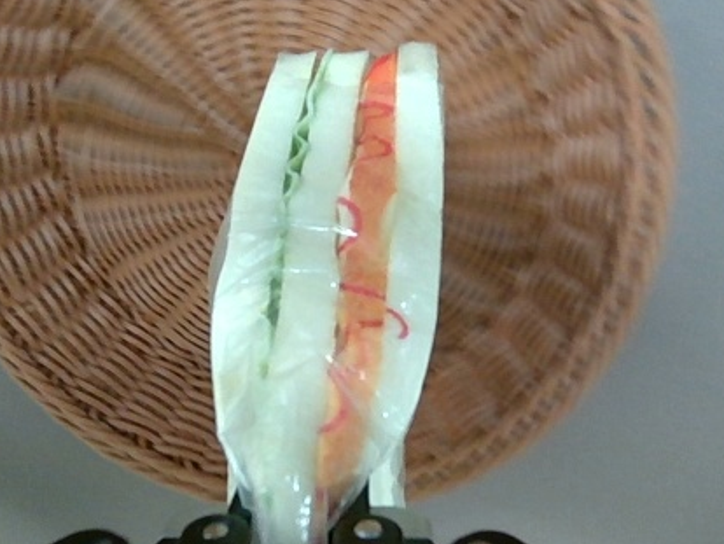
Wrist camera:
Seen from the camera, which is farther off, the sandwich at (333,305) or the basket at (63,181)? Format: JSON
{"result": "basket"}
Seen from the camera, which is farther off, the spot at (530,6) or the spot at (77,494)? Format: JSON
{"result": "spot at (77,494)"}
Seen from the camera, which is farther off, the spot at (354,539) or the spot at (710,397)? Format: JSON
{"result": "spot at (710,397)"}
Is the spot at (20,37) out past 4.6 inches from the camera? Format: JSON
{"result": true}
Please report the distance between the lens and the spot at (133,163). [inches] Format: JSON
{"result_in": 12.0}
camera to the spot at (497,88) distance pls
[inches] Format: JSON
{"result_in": 10.9}
